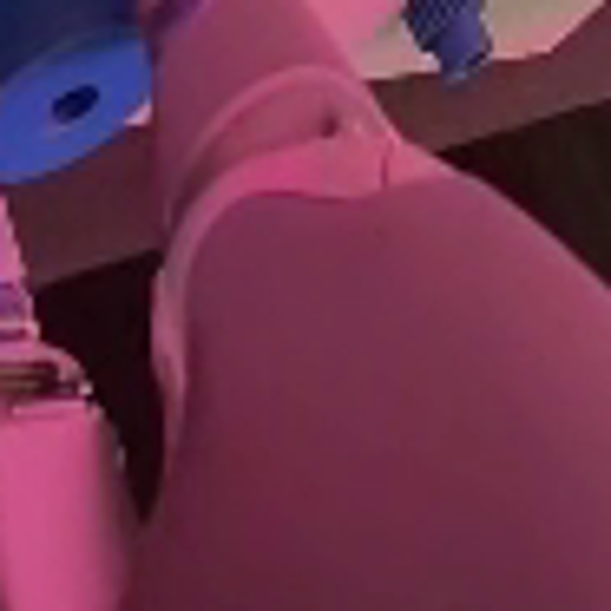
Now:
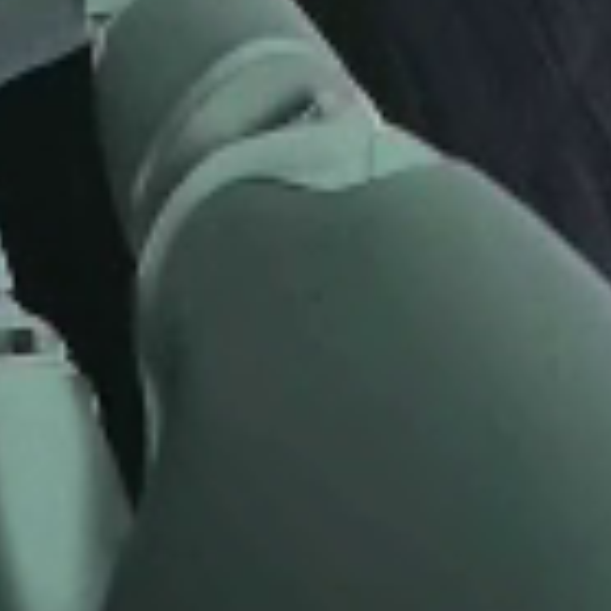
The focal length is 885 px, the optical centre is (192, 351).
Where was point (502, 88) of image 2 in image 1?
out of view
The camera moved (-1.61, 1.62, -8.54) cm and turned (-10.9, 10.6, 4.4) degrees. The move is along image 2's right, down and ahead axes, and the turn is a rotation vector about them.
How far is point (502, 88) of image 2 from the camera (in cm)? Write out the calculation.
Match in image 1: out of view, so can't triangulate
Depth: about 136.9 cm
